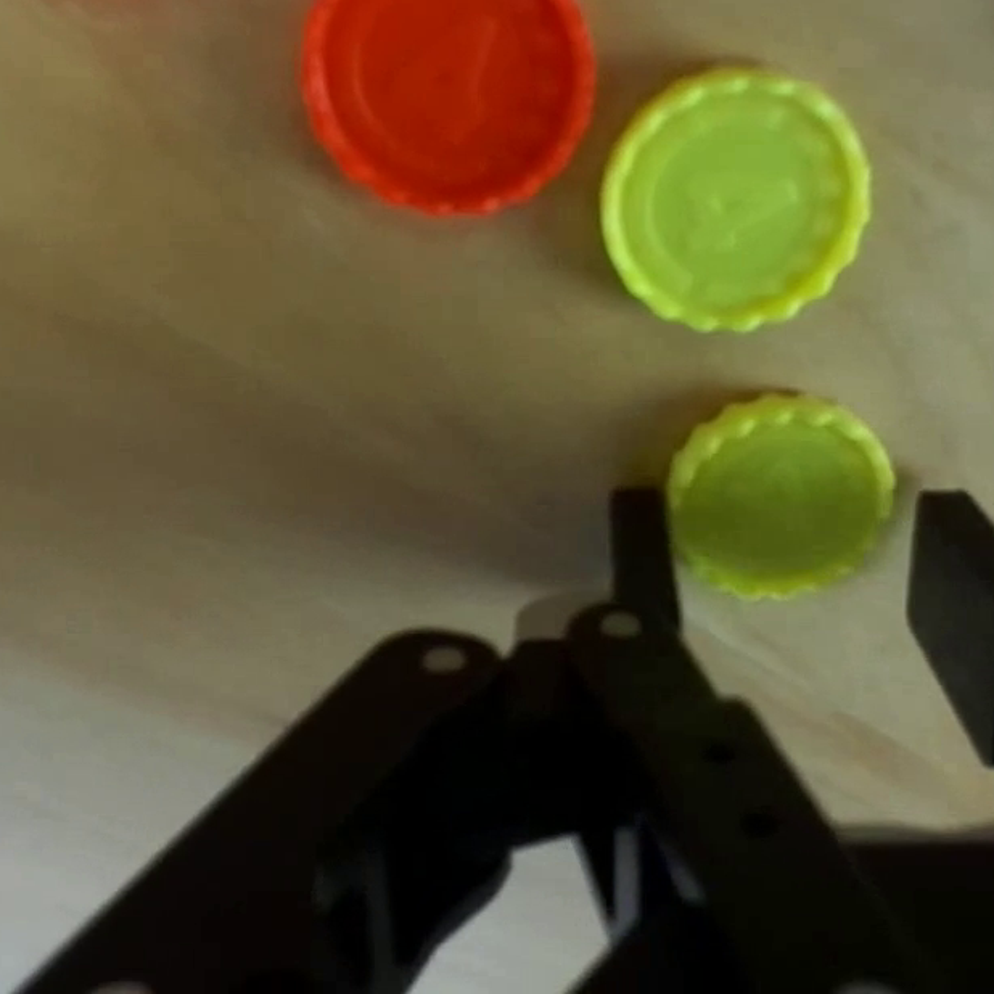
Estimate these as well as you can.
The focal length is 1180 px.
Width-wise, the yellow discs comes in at 32 millimetres.
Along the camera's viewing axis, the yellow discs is 165 millimetres out.
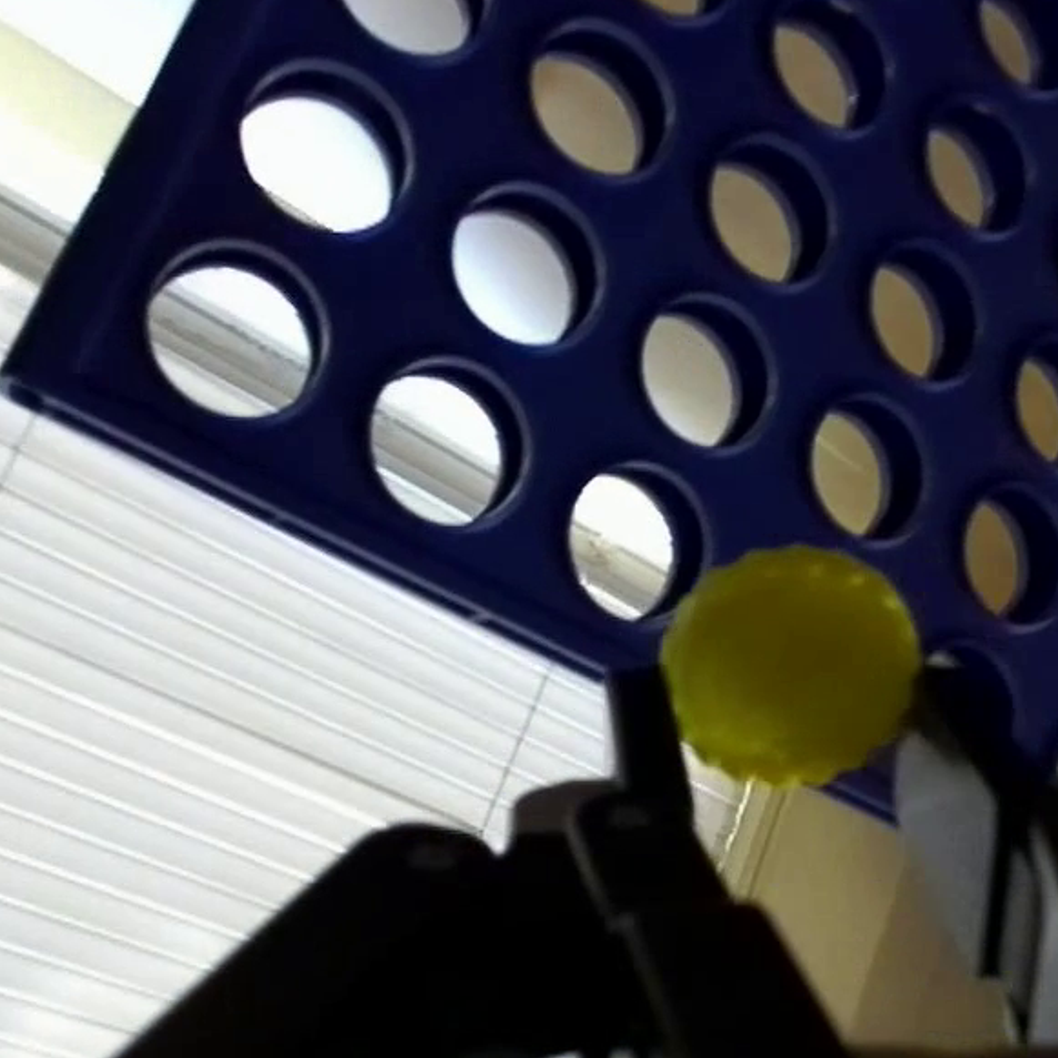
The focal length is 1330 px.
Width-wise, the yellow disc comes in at 30 millimetres.
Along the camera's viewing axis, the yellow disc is 159 millimetres out.
